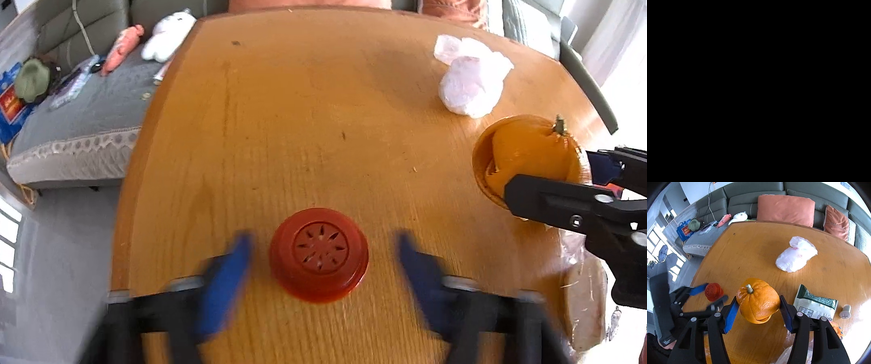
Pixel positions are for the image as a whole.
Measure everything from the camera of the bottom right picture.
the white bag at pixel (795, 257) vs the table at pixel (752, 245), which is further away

The table

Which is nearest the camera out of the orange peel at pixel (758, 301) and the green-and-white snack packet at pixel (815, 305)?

The orange peel

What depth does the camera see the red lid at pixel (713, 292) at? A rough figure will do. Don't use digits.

One hundred sixty-three millimetres

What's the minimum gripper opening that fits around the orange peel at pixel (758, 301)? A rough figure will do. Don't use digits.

Fifty-two millimetres

